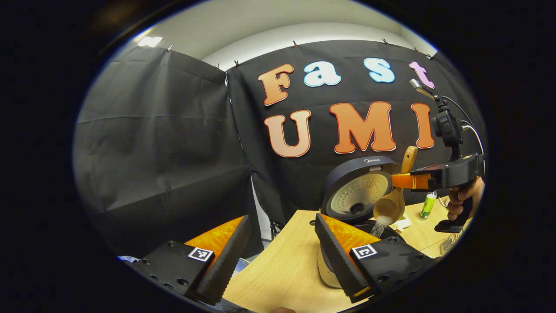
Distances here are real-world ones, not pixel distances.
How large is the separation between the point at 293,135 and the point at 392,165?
2.201 feet

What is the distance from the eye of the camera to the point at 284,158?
92.5 centimetres

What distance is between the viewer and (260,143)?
101.4 cm

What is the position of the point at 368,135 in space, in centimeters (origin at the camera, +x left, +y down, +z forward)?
(-48.1, -14.1, 62.5)

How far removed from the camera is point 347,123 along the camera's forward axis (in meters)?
0.67

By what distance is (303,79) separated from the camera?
2.462 feet

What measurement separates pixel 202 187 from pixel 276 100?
76.5cm

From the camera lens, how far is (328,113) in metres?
0.72

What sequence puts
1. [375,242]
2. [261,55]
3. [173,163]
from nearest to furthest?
[375,242], [173,163], [261,55]

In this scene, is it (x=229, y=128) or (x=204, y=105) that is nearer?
(x=204, y=105)

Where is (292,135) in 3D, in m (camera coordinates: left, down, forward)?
(-0.088, -0.167, 0.854)

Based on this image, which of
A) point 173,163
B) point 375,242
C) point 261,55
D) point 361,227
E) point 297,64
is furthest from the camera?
point 261,55

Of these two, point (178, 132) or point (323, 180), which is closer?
point (178, 132)

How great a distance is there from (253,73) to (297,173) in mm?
953

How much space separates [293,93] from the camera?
0.80m

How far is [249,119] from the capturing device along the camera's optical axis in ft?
3.24

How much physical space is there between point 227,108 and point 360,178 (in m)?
1.04

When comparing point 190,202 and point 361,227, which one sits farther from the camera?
point 190,202

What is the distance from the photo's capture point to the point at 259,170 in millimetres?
1051

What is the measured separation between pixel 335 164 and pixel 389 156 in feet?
1.08

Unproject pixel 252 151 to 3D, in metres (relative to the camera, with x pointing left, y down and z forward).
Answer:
(0.197, -0.067, 1.025)

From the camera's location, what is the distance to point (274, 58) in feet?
2.67

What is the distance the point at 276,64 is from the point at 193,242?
1.15 metres
